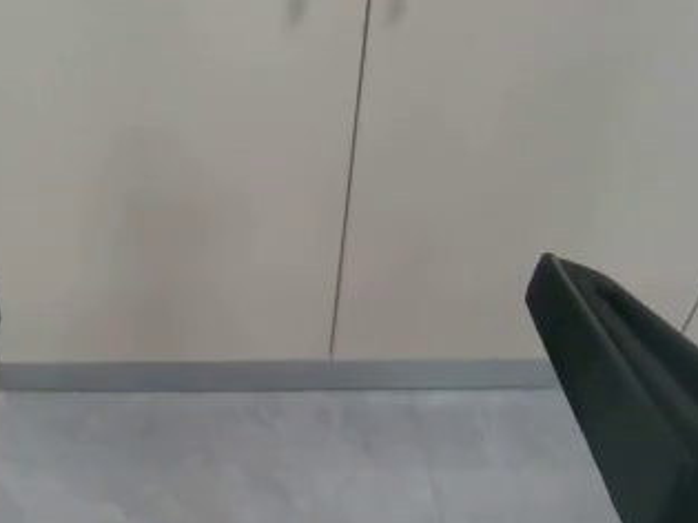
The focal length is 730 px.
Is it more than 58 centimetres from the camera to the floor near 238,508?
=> Yes
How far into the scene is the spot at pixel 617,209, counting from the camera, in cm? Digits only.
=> 77.5
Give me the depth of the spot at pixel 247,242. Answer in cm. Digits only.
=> 72.3
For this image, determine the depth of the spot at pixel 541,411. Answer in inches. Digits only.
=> 37.9
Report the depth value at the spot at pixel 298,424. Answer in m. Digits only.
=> 0.897
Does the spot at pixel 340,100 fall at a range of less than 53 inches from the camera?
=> Yes
